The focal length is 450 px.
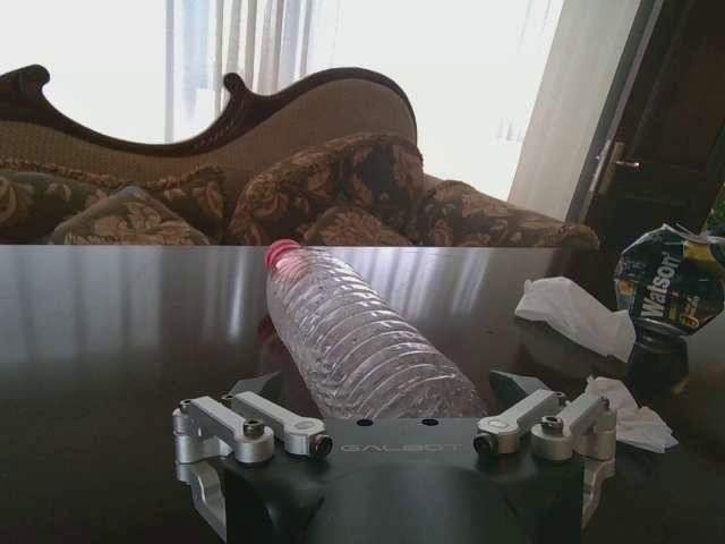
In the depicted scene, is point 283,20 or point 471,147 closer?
point 283,20

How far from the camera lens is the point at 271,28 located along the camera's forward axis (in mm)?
2003

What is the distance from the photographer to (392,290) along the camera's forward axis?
42.5cm

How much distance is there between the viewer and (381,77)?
5.662ft

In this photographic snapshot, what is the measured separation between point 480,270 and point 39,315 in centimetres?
42.0

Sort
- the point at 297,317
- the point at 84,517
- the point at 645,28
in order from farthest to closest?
the point at 645,28
the point at 297,317
the point at 84,517

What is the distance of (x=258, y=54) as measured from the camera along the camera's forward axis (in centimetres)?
203.0

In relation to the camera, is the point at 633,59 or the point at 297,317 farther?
the point at 633,59

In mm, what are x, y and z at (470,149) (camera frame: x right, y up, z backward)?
(670, 804, -2822)

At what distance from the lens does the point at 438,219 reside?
156.6cm

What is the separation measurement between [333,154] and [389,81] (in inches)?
18.83

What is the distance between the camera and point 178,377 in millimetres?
251

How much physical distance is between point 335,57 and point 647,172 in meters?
1.584

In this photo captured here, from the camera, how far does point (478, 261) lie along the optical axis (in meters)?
0.552

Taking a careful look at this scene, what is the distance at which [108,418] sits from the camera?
21.2 cm

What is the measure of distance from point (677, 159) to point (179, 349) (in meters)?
2.501

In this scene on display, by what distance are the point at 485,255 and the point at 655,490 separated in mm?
368

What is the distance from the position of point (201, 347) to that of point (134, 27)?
1.973 m

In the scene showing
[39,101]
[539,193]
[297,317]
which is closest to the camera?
[297,317]

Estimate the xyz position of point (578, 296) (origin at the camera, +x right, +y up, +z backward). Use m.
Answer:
(0.185, -0.017, -0.385)

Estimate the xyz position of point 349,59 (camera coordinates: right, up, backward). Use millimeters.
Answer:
(-76, 1089, -2239)

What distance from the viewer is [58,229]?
3.641 feet

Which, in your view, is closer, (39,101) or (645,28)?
(39,101)
